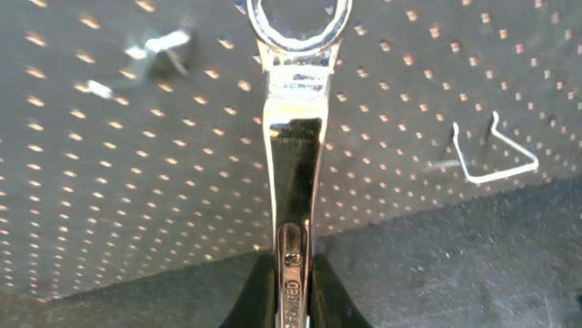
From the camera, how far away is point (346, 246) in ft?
0.958

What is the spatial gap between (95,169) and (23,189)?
52 mm

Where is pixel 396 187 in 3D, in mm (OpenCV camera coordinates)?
(97, 19, 255)

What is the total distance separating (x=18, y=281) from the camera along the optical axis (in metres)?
0.289

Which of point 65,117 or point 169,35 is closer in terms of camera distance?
point 169,35

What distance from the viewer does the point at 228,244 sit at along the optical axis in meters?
0.292

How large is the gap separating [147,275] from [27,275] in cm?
10.7

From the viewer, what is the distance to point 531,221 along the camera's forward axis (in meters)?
0.268

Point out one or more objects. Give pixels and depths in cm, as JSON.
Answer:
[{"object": "pegboard", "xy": [91, 183], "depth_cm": 20.0}, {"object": "bare hook", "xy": [160, 46], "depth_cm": 13.8}]

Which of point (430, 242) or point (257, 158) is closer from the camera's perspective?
point (257, 158)

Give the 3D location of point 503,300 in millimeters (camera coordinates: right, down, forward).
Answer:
(180, 112, 241)

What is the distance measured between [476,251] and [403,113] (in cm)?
16.5

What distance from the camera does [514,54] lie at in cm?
16.9

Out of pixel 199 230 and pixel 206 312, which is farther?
pixel 206 312

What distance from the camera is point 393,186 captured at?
0.834 feet

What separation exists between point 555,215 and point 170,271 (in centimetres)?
38.1

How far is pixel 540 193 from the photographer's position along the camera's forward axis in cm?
27.9

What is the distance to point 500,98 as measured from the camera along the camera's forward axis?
7.62 inches
